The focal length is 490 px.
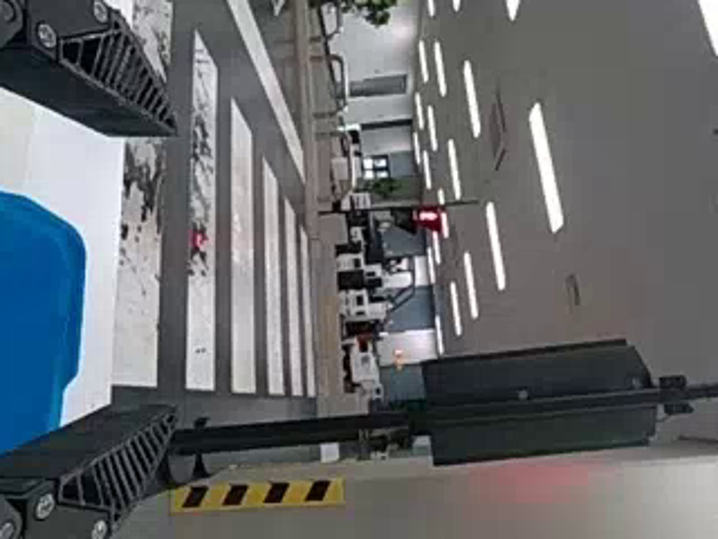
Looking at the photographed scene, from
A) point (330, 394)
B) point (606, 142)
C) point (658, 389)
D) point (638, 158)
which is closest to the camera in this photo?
point (658, 389)

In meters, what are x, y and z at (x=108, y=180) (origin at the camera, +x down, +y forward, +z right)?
(-0.107, 0.578, -0.301)

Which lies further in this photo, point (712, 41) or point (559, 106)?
point (559, 106)

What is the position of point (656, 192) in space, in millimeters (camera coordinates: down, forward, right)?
(-449, 2825, 1720)

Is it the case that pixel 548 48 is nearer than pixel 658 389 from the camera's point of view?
No

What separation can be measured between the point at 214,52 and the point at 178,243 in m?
1.634

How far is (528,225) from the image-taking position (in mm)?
4899

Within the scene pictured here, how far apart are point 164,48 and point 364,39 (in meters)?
5.820

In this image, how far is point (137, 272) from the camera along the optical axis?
207.9cm

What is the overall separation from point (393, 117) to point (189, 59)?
542.7 cm

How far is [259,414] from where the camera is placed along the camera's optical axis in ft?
12.032

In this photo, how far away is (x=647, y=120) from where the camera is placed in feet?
9.362

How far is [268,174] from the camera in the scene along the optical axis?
467.0cm

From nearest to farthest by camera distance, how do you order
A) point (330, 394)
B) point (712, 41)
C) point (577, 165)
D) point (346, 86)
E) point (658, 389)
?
point (658, 389)
point (712, 41)
point (577, 165)
point (330, 394)
point (346, 86)

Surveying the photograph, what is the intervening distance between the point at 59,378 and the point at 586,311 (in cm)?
395.6

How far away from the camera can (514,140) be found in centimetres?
503.6

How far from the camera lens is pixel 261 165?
4.439m

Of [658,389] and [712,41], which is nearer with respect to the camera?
[658,389]

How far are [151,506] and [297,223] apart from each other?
4.209 metres

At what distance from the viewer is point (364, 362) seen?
800.6 centimetres

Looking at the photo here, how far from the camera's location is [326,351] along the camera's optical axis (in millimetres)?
6764

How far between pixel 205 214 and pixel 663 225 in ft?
8.760

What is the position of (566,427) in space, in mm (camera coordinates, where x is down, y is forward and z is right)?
(488, 1505, 638)
